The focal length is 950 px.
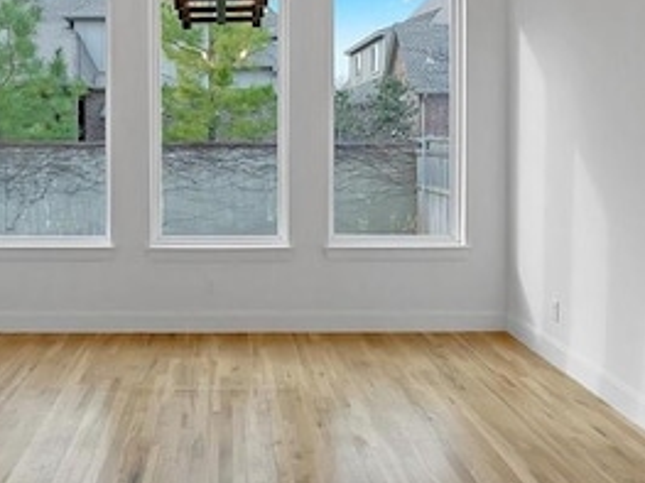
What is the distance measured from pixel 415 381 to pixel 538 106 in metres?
1.89

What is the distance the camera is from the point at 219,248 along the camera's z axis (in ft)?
21.2

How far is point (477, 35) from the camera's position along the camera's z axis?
6467 mm

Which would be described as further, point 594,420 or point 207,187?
point 207,187

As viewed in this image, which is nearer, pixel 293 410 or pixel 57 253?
pixel 293 410

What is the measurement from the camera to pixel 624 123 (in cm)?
468

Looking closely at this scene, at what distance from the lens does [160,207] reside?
6.52 metres

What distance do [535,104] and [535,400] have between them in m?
1.94

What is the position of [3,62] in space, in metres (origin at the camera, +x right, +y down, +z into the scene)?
(-2.21, -1.24, 6.33)

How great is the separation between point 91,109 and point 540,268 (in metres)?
3.13

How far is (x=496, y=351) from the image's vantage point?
6049mm

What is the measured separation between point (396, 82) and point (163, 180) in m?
1.77

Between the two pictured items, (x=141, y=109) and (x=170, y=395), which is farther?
(x=141, y=109)

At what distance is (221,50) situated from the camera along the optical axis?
6.46m

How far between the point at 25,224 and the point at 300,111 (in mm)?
2058

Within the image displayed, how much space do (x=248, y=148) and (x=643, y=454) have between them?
11.0 ft

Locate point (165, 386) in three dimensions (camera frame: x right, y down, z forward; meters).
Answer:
(-0.84, 0.76, 5.06)

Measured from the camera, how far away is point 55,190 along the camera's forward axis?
254 inches

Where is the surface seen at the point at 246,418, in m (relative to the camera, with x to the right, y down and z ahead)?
(-0.36, 0.82, 4.53)

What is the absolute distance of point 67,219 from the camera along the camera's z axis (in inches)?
255

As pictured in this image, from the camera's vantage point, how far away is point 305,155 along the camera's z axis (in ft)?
21.3
